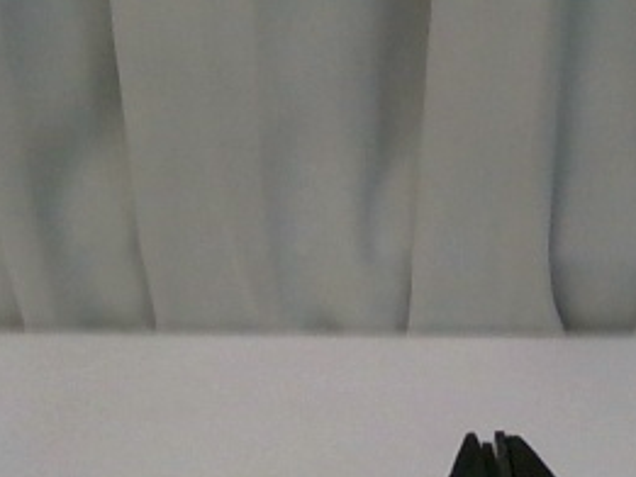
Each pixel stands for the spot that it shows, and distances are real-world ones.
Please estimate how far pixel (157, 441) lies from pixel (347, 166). 0.169 m
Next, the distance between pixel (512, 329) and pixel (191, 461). 0.194 m
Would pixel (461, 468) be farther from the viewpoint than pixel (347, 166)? no
